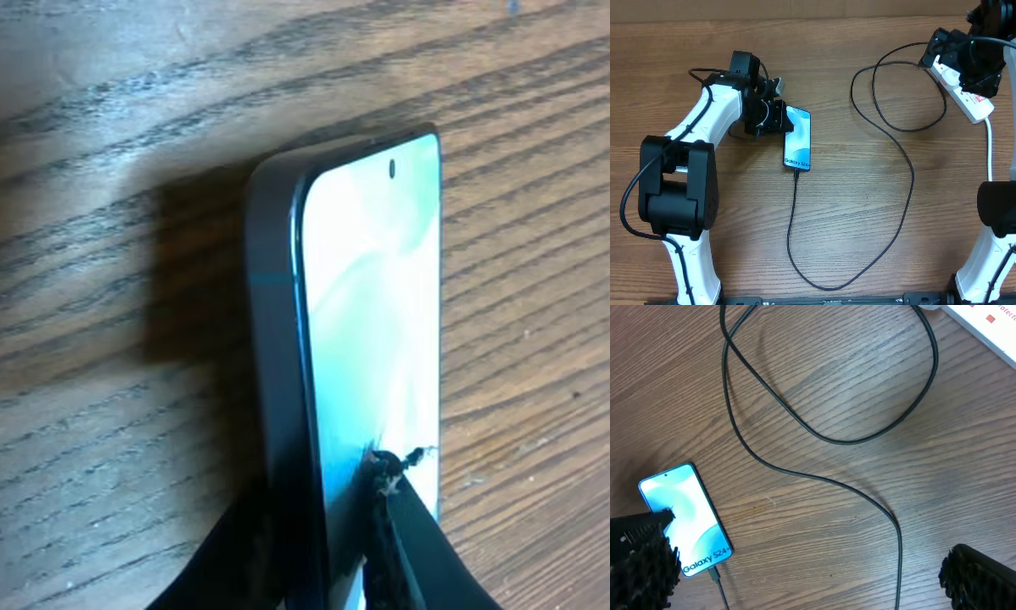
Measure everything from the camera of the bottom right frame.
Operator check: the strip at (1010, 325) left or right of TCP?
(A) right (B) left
A
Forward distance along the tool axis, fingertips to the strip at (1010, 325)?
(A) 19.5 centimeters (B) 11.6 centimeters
A
